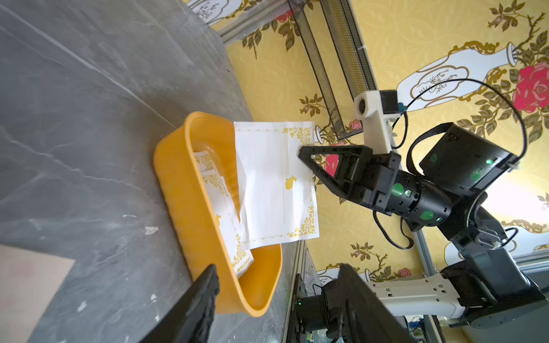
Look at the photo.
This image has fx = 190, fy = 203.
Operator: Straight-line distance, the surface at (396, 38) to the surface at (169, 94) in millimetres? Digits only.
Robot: 682
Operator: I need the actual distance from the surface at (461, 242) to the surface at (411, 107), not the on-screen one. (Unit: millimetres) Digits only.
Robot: 537
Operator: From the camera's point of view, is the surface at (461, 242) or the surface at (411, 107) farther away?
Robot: surface at (411, 107)
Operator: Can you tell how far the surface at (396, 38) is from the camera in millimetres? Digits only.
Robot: 602
